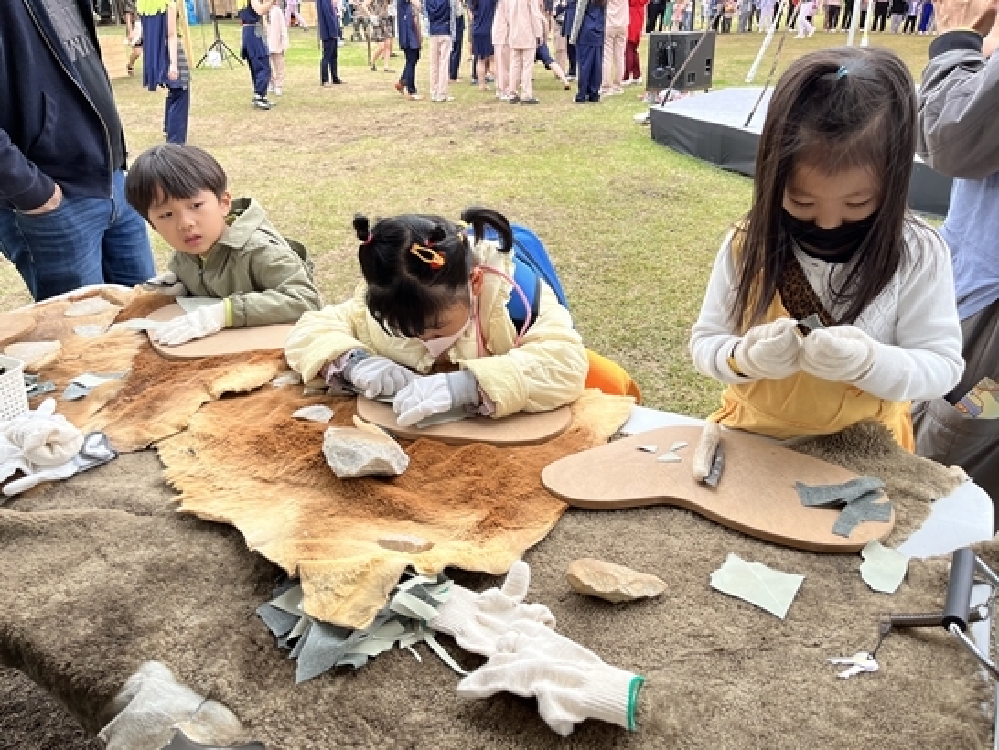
The white glove near (557, 679) is roughly 0.3ft across.
The image puts the black face mask at a depth of 4.6ft.
The 3D distance between the black face mask near (827, 238) and the blue backpack near (529, 273) comes to 1.6ft.
The blue backpack lies at roughly 5.8ft from the camera.
